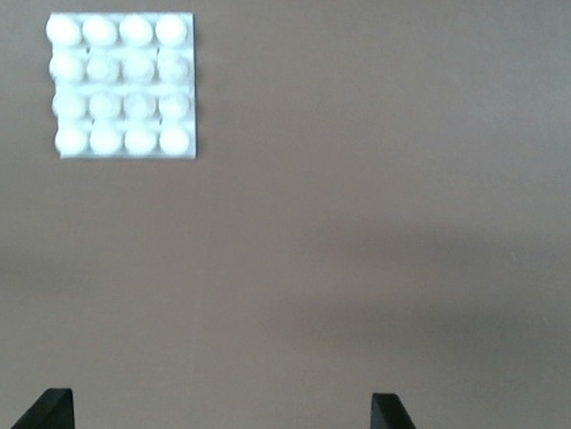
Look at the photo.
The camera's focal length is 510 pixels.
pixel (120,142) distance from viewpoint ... 466 mm.
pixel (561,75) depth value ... 477 mm.
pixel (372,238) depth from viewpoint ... 502 mm.
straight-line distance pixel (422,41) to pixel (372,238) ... 188 mm.
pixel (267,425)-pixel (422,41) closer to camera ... Pixel (422,41).
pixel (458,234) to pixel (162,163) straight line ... 295 mm.
